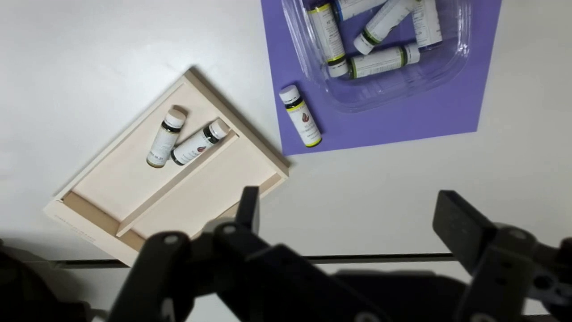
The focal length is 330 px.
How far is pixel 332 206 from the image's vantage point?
1.611 feet

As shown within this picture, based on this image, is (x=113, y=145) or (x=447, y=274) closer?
(x=113, y=145)

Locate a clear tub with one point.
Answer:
(371, 91)

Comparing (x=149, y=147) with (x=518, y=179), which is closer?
(x=149, y=147)

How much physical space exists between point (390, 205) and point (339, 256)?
0.129 meters

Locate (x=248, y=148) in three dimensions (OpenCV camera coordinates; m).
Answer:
(-0.051, -0.019, 0.431)

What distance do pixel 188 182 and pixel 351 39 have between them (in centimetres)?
28.1

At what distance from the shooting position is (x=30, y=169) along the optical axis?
0.438 metres

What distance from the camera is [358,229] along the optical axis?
517 millimetres

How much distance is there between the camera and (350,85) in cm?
38.8

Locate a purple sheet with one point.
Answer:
(402, 120)

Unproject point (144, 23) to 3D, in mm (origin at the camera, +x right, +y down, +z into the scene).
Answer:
(-154, -151, 354)

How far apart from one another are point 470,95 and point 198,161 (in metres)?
0.356

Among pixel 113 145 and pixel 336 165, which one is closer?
pixel 113 145

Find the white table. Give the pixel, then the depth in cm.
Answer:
[357, 190], 47.8 cm

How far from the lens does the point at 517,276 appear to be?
3.43 inches

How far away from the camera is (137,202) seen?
1.539 feet

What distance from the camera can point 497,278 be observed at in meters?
0.086

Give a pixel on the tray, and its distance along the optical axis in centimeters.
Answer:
[94, 233], 46.9 centimeters

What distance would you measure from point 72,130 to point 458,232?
1.458 feet

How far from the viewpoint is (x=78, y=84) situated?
38.4 cm
